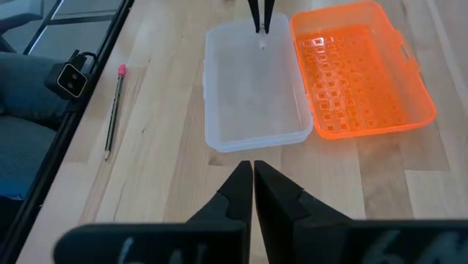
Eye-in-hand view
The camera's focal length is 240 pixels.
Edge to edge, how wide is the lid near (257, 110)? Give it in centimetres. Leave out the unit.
14.8
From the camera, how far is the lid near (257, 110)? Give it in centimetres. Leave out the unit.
34.1
